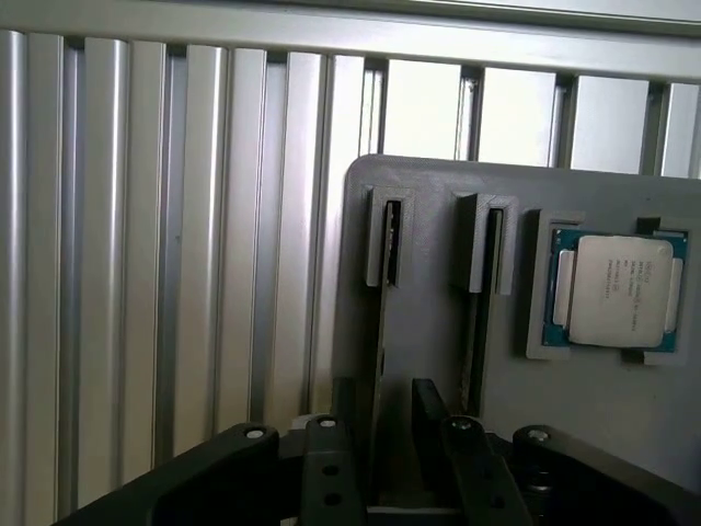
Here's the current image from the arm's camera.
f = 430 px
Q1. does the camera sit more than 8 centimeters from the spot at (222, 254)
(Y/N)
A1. Y

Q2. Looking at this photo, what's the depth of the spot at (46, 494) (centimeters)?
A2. around 18.2 centimeters

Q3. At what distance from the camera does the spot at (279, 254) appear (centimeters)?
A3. around 18.0 centimeters

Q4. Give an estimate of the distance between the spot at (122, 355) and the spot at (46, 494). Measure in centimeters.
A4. around 6.8 centimeters

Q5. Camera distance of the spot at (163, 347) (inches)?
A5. around 7.2 inches

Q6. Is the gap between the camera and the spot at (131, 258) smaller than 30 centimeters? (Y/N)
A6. Y

